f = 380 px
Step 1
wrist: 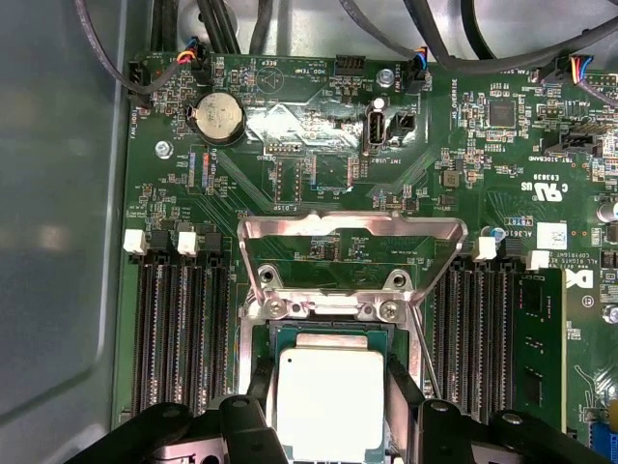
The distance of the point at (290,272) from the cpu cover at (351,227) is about 3.2 cm.
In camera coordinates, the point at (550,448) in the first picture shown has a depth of 8.7 cm.
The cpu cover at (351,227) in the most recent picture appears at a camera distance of 16.3 cm.
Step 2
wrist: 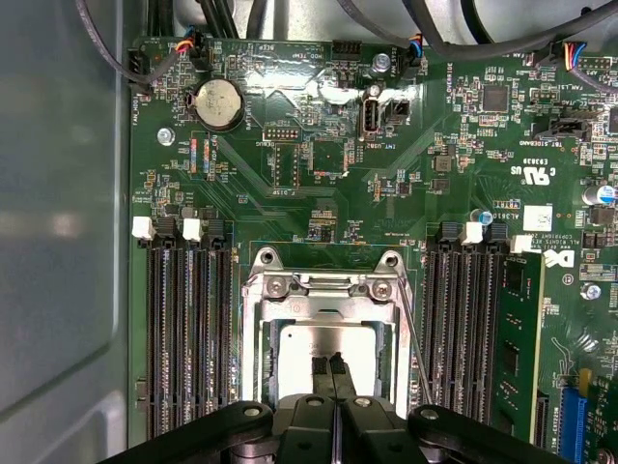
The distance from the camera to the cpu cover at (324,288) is 16.7 cm.
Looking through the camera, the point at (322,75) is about 16.8 cm away.
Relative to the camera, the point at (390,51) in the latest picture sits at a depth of 16.7 cm.
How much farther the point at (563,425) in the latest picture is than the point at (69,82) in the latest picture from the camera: 4.7 cm.
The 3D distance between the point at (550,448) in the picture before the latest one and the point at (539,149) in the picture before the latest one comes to 12.6 cm.
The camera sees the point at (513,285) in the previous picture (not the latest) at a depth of 15.7 cm.
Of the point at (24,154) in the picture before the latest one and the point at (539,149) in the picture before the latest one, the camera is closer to the point at (24,154) in the picture before the latest one.
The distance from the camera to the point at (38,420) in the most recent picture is 11.8 cm.
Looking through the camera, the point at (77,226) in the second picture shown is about 13.6 cm away.
